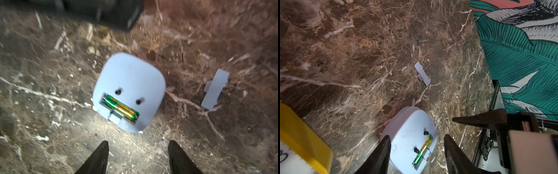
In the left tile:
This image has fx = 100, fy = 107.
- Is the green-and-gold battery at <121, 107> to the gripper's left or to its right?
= left
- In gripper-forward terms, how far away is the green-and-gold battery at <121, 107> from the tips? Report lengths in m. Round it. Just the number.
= 0.04
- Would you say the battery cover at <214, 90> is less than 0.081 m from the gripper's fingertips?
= nope
